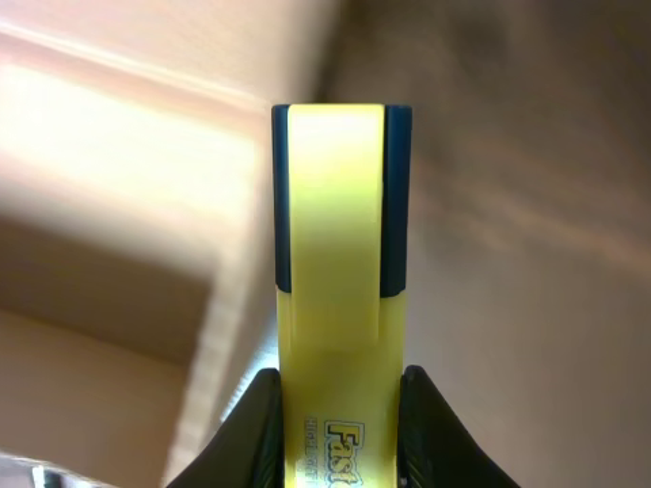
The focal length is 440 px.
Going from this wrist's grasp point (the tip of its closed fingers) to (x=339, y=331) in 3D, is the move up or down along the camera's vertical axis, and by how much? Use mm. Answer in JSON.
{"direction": "up", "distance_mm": 19}

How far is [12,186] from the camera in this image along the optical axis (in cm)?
23.8

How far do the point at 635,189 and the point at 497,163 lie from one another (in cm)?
7.4

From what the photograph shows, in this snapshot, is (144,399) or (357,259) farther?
(144,399)

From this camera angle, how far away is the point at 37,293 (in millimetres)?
244

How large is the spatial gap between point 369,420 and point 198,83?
0.657 feet

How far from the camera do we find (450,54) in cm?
22.0

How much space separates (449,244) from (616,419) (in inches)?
5.37

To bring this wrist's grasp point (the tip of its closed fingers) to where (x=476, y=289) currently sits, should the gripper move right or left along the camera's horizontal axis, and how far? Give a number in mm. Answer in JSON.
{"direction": "right", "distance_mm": 79}

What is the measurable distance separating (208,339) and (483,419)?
0.16 m

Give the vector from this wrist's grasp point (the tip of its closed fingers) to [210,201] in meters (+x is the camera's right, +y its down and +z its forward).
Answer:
(-0.062, -0.057, 0.138)

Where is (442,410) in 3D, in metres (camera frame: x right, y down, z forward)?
(0.020, 0.029, 0.076)

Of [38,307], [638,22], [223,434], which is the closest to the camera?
[223,434]

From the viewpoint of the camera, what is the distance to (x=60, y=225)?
0.24 metres

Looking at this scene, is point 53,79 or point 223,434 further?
point 53,79

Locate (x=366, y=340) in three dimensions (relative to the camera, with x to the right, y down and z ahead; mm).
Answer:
(7, 17, 78)

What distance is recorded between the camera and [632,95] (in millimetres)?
218

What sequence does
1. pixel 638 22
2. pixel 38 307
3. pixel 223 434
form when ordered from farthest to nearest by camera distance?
pixel 38 307, pixel 638 22, pixel 223 434

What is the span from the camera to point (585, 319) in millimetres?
232

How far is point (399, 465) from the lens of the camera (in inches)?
3.26

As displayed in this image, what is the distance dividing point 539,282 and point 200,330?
0.606 feet

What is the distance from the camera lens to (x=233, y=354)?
0.24 m

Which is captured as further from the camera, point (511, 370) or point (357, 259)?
point (511, 370)

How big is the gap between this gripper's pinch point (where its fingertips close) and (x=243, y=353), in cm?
15.8

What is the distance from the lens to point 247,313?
0.24 m

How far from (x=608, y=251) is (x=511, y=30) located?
0.12m

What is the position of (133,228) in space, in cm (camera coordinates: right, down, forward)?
(-10.2, -0.8, 23.6)
